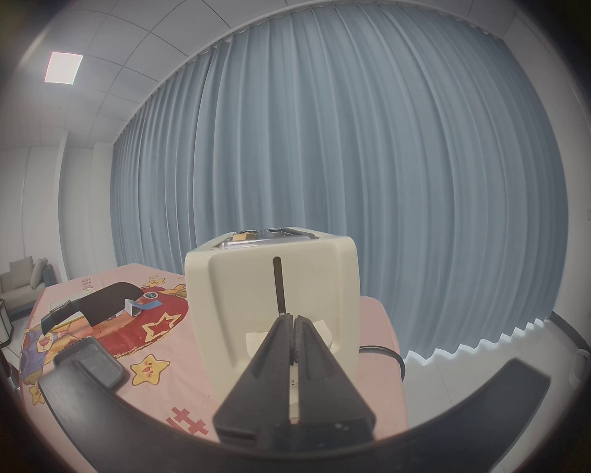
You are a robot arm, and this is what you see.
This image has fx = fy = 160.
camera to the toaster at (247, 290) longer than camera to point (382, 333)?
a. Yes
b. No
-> b.
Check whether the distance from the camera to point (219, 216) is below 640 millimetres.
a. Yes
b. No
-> b.
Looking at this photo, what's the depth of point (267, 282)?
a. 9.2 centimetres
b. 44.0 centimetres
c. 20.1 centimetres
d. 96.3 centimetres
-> a.
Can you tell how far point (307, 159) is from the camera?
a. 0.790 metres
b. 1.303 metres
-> a.
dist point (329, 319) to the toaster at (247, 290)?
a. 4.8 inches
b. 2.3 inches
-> b.
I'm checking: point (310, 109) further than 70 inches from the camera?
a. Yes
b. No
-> b.
